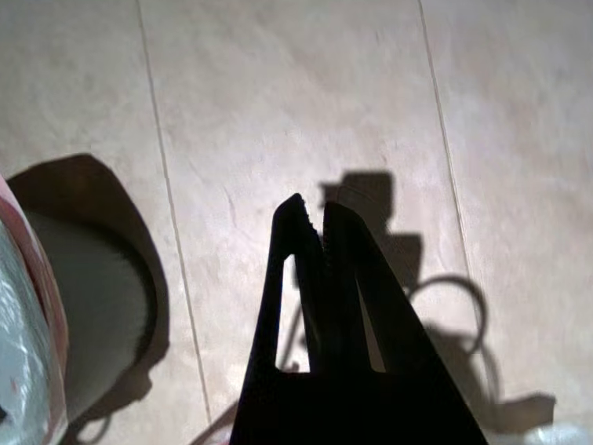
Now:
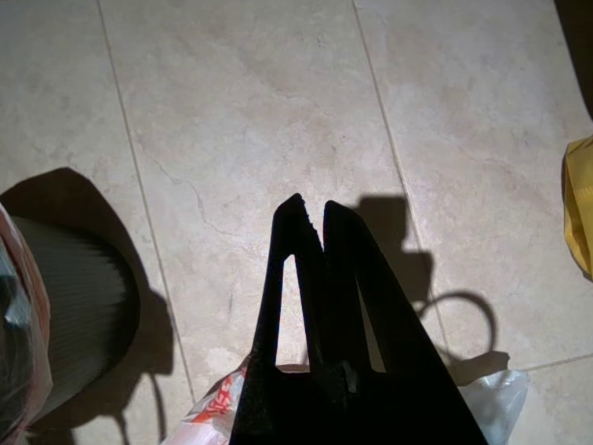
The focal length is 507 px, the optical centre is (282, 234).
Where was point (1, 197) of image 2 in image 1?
[15, 186]
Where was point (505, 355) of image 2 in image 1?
[552, 399]
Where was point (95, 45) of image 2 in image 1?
[126, 21]
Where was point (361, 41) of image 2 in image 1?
[424, 41]
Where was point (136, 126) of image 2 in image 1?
[167, 116]
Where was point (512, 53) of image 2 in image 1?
[591, 70]
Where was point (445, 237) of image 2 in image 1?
[498, 265]
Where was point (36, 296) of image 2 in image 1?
[54, 318]
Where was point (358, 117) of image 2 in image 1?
[413, 126]
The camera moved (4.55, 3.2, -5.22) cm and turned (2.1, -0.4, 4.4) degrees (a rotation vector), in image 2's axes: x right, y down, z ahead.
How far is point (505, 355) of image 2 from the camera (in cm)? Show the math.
Same point in image 1: (552, 399)
Lens distortion: small
Corrected for the turn = (552, 399) rotated by (-2.1, 0.4, -4.4) degrees = (573, 399)
Shift in x = 573 - 505 = 68 px
Pixels from centre = 573 - 282 = 291 px
Depth = (focal length · move right - pixels from centre · move ahead) / shift = (507 · 4.55 - 291 · (-5.22)) / 68 = (2306.85 - (-1519.02)) / 68 = 3825.87 / 68 = 56.3 cm
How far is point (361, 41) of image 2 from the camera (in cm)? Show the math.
Same point in image 1: (424, 41)
Lens distortion: small
Corrected for the turn = (424, 41) rotated by (-2.1, 0.4, -4.4) degrees = (412, 51)
Shift in x = 412 - 361 = 51 px
Pixels from centre = 412 - 282 = 130 px
Depth = (focal length · move right - pixels from centre · move ahead) / shift = (507 · 4.55 - 130 · (-5.22)) / 51 = (2306.85 - (-678.6)) / 51 = 2985.45 / 51 = 58.5 cm
